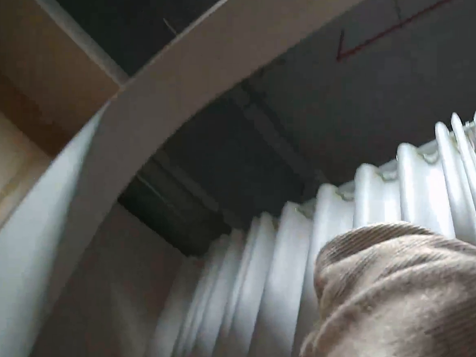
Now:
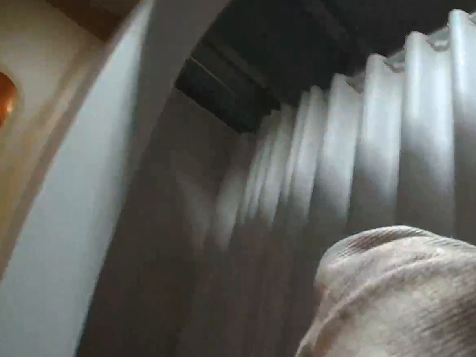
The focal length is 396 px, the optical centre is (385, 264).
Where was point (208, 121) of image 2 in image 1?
[155, 242]
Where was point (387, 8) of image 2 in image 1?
[342, 142]
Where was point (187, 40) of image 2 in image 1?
[130, 162]
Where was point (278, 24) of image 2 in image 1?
[236, 152]
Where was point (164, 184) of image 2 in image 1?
[100, 307]
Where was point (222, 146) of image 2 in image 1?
[167, 269]
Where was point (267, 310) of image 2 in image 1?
out of view
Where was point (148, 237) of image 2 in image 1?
out of view
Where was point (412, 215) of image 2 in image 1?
hidden
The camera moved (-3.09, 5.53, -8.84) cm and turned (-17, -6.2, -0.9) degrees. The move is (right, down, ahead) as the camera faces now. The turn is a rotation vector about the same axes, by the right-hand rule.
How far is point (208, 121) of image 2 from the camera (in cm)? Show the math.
Match in image 1: (155, 242)
Lens distortion: too large to triangulate
Depth by eye ~ 242.0 cm
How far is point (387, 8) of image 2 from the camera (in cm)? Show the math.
Match in image 1: (342, 142)
Lens distortion: too large to triangulate
Depth by eye ~ 371.3 cm
